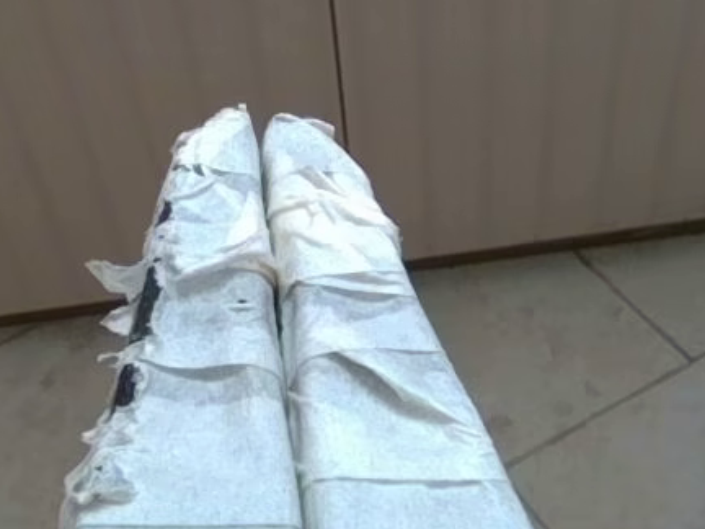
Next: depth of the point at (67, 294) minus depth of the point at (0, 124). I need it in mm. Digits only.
158

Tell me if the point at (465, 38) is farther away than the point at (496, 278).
No

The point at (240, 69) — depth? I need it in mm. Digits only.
734

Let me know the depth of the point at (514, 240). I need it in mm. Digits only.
913

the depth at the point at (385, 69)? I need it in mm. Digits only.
754

